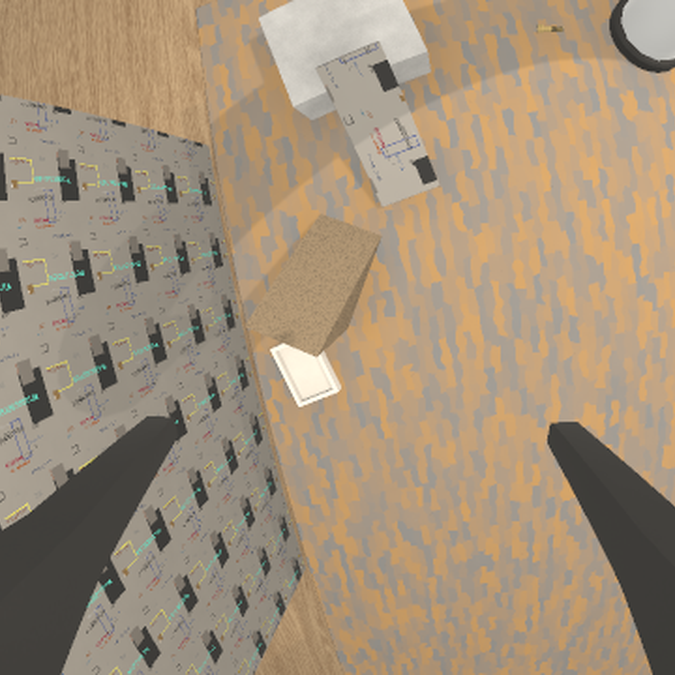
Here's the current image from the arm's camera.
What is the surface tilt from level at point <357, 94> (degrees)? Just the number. 28
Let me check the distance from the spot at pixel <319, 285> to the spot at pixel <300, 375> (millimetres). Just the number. 129
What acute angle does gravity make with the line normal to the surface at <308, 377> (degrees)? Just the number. 0
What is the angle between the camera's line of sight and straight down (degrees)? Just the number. 19
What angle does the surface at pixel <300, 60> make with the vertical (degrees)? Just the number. 90
